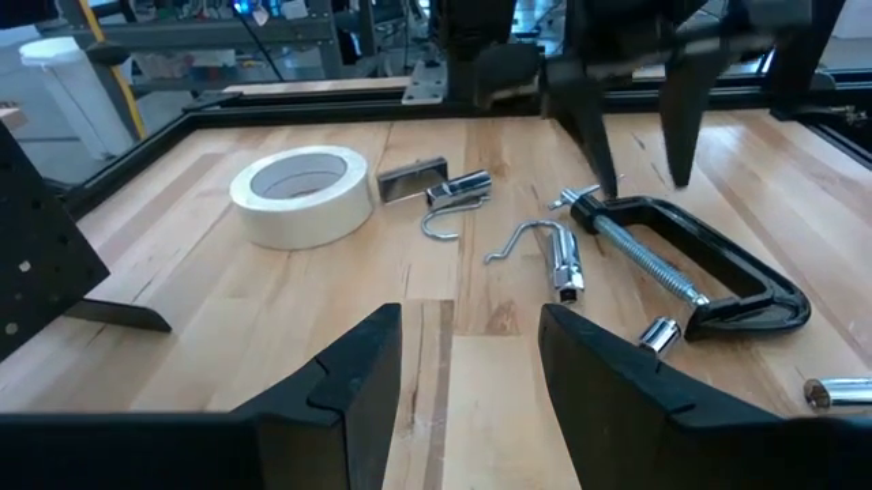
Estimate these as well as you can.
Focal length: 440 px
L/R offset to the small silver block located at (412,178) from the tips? left by 3.5 cm
